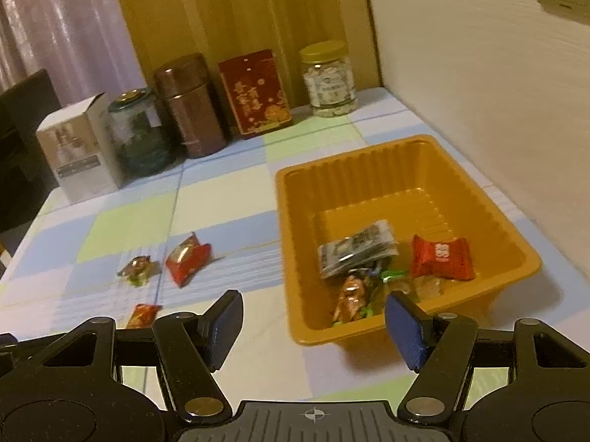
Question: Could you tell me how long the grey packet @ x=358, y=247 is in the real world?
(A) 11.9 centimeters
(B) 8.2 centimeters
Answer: B

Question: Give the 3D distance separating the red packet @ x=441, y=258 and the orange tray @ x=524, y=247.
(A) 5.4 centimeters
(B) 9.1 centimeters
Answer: B

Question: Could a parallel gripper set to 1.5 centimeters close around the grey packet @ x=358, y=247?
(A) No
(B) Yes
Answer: A

